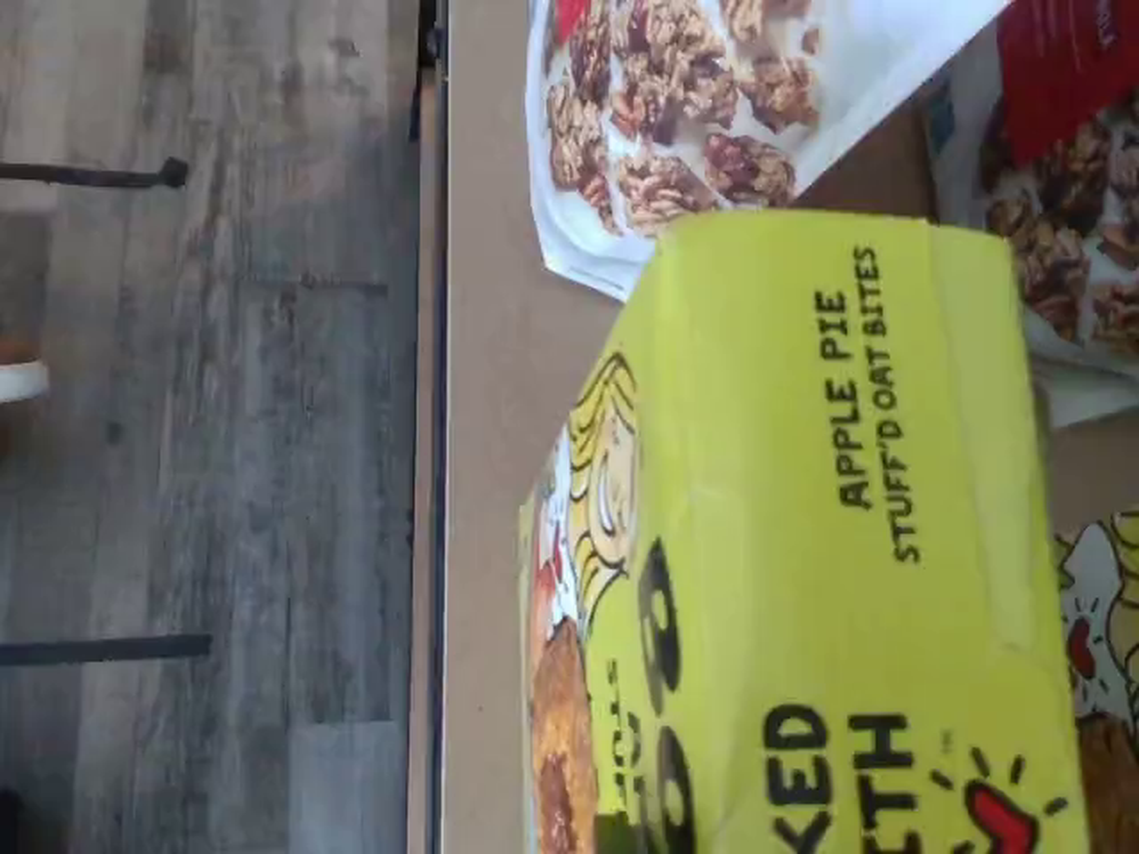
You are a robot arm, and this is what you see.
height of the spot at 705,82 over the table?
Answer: 9.4 centimeters
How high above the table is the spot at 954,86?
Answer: 2.8 centimeters
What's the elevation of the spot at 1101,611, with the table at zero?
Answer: 7.6 centimeters
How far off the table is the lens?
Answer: 26.9 centimeters
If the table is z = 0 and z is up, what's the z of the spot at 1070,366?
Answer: 3.0 centimeters
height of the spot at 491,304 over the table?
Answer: 0.0 centimeters
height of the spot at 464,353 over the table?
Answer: 0.0 centimeters
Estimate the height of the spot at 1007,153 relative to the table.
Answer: 4.5 centimeters
